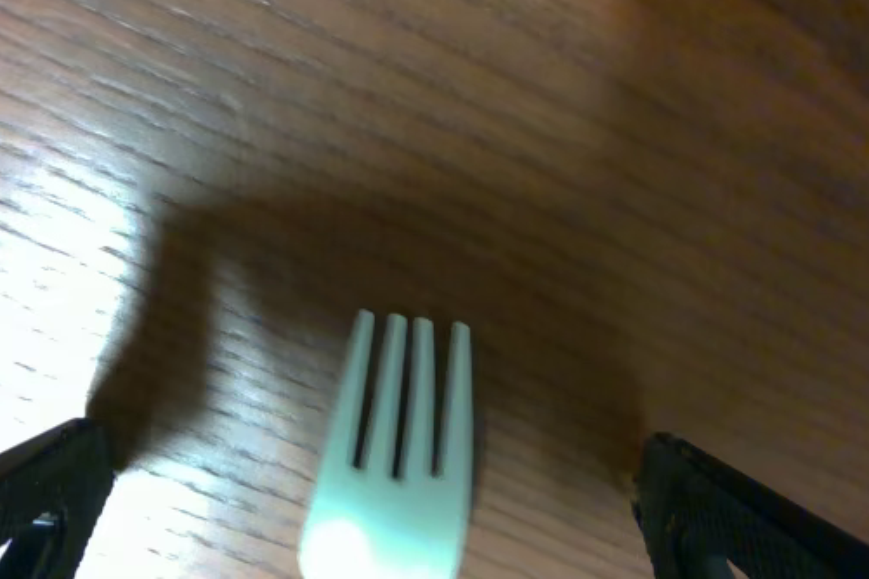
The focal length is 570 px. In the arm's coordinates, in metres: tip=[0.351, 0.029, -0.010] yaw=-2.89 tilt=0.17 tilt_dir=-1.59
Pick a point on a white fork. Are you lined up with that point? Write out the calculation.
White fork: pixel (385, 524)
Going straight down, the gripper lands at: (366, 471)
Error right in the picture ≈ 0.003 m
Error up in the picture ≈ -0.006 m
Picture right, in the arm's axes = (cos(yaw), sin(yaw)) = (cos(-2.89), sin(-2.89)) = (-0.969, -0.249)
Picture up, in the arm's axes = (-sin(yaw), cos(yaw)) = (0.249, -0.969)
Move = error right × picture right + error up × picture up = 0.003 × (-0.969, -0.249) + (-0.006) × (0.249, -0.969) = (-0.004, 0.005) m
New position = tip + move = (0.351, 0.029) + (-0.004, 0.005) = (0.347, 0.034) m
Length of the move = √((-0.004)² + 0.005²) = 0.006 m
Lined up (within 0.02 m)? 0.006 < 0.02, so yes
